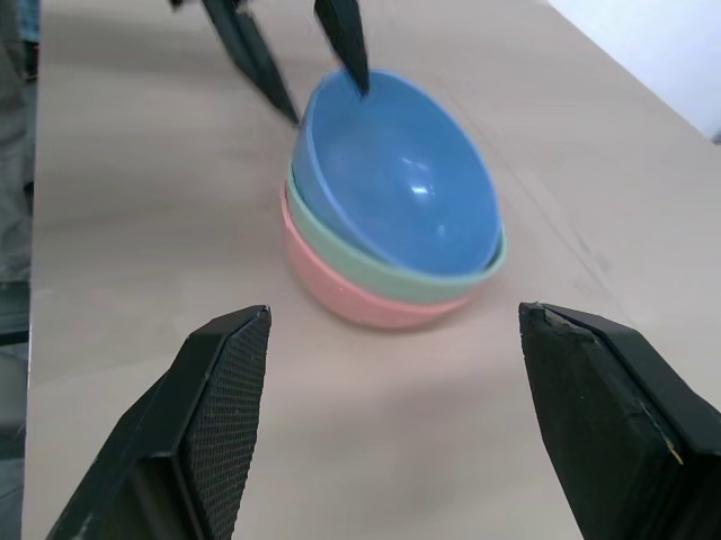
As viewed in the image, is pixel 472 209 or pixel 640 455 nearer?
pixel 640 455

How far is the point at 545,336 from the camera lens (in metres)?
0.087

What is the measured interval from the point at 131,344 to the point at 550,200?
0.374m

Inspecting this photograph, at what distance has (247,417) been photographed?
8.3 centimetres

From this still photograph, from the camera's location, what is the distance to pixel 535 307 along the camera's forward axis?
9.7cm

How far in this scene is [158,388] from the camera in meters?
0.066

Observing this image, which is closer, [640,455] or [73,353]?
[640,455]

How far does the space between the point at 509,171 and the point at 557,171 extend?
0.202 feet

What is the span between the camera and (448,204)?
12.32 inches

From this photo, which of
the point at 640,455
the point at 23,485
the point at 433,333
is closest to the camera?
the point at 640,455

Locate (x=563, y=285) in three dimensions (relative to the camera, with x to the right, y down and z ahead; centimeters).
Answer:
(16.9, 1.3, 35.8)

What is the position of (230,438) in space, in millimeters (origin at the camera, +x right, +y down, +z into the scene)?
(-21, 28, 73)

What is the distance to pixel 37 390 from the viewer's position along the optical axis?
21.6cm

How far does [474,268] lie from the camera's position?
0.863 feet

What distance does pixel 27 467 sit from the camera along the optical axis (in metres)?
0.198

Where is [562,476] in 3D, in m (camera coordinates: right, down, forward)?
(0.037, 0.037, 0.079)

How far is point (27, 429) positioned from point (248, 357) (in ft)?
0.616

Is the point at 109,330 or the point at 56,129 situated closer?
the point at 109,330

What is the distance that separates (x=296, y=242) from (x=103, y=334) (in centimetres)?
11.7

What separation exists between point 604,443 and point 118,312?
0.823ft

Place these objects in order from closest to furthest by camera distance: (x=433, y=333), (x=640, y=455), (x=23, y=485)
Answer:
1. (x=640, y=455)
2. (x=23, y=485)
3. (x=433, y=333)

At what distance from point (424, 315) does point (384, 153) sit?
0.124 meters

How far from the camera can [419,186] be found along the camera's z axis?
320mm
